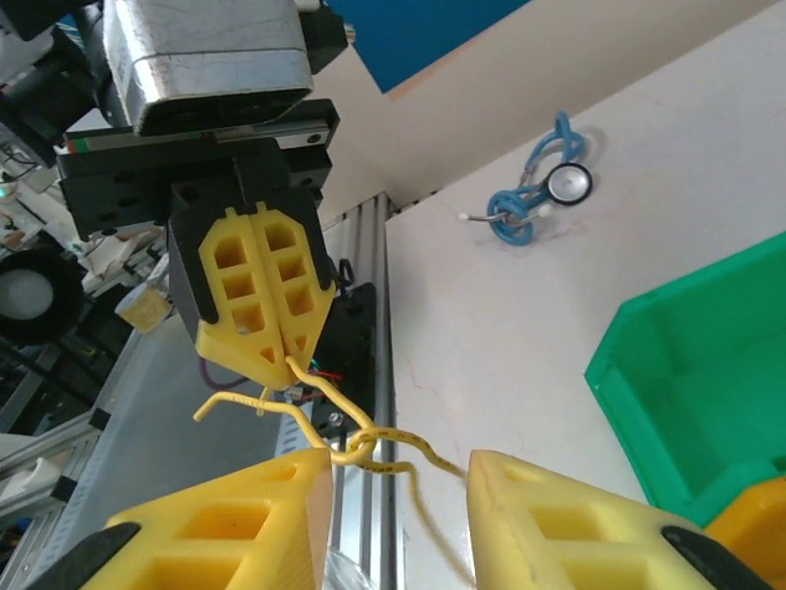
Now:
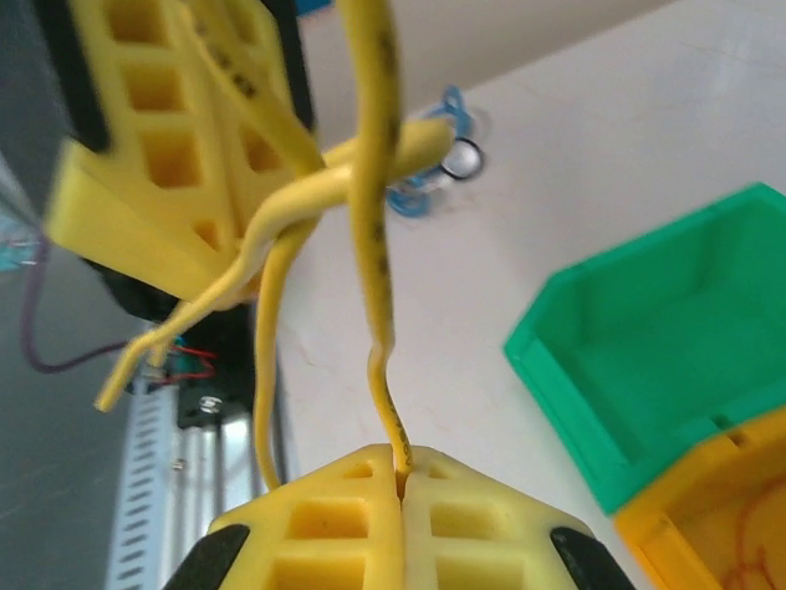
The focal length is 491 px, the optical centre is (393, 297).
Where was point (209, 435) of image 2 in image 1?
[335, 444]
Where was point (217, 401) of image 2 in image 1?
[340, 417]
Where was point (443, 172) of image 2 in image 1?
[550, 199]
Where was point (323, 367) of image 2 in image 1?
[429, 390]
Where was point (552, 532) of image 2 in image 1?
on the gripper
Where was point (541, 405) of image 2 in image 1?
[616, 435]
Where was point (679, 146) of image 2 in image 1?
out of view
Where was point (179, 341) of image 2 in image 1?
[314, 365]
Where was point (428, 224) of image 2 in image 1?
[534, 252]
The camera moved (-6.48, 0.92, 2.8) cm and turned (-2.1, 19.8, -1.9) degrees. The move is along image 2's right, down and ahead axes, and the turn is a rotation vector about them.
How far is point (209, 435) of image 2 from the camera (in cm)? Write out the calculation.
Same point in image 1: (335, 444)
Lens distortion: small
Without the rotation = (335, 444) rotated by (2.1, -19.8, 1.9) degrees = (144, 434)
Shift in x = 144 - 209 = -65 px
Pixels from centre = 144 - 393 = -249 px
Depth = (focal length * move right - pixels from centre * move ahead) / shift = (491 * (-6.48) - (-249) * 2.8) / (-65) = (-3181.68 - (-697.2)) / (-65) = -2484.48 / (-65) = 38.2 cm
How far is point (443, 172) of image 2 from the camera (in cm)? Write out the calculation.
Same point in image 1: (550, 199)
Lens distortion: small
Without the rotation = (550, 199) rotated by (2.1, -19.8, 1.9) degrees = (379, 187)
Shift in x = 379 - 443 = -64 px
Pixels from centre = 379 - 393 = -14 px
Depth = (focal length * move right - pixels from centre * move ahead) / shift = (491 * (-6.48) - (-14) * 2.8) / (-64) = (-3181.68 - (-39.2)) / (-64) = -3142.48 / (-64) = 49.1 cm
